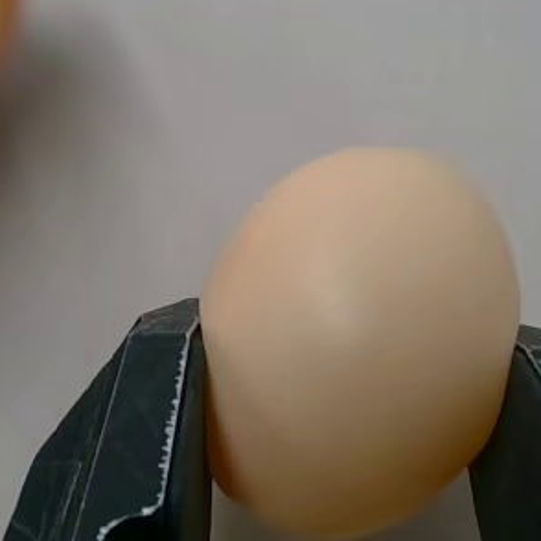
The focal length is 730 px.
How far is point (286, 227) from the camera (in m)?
0.081
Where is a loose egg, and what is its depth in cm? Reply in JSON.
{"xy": [361, 317], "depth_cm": 7.3}
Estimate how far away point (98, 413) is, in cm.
7.0
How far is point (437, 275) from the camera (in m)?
0.076
